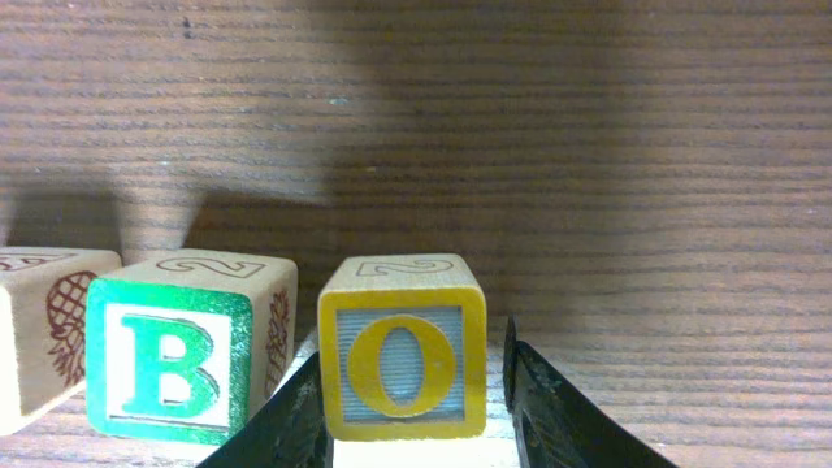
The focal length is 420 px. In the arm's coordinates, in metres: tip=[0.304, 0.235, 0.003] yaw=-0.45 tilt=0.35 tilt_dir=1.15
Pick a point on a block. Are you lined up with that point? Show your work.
Block: pixel (399, 300)
Spot straight below the gripper: (411, 387)
Offset right in the image ≈ -0.002 m
Offset up in the image ≈ 0.025 m
Image right, in the arm's axes = (cos(yaw), sin(yaw)) = (cos(-0.45), sin(-0.45)) = (0.900, -0.435)
Image up, in the arm's axes = (-sin(yaw), cos(yaw)) = (0.435, 0.900)
Move = offset right × image right + offset up × image up = -0.002 × (0.900, -0.435) + 0.025 × (0.435, 0.900) = (0.009, 0.023) m
Target = tip + move = (0.304, 0.235) + (0.009, 0.023) = (0.313, 0.258) m
Length of the move = √(0.009² + 0.023²) = 0.025 m
Lined up (within 0.02 m)? 0.025 ≥ 0.02, so no
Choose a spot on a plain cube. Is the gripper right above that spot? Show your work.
Plain cube: pixel (47, 274)
Spot straight below the gripper: (411, 387)
Offset right in the image ≈ -0.073 m
Offset up in the image ≈ 0.027 m
Image right, in the arm's axes = (cos(yaw), sin(yaw)) = (cos(-0.45), sin(-0.45)) = (0.900, -0.435)
Image up, in the arm's axes = (-sin(yaw), cos(yaw)) = (0.435, 0.900)
Move = offset right × image right + offset up × image up = -0.073 × (0.900, -0.435) + 0.027 × (0.435, 0.900) = (-0.054, 0.056) m
Target = tip + move = (0.304, 0.235) + (-0.054, 0.056) = (0.250, 0.291) m
Length of the move = √((-0.054)² + 0.056²) = 0.078 m
Lined up (within 0.02 m)? 0.078 ≥ 0.02, so no
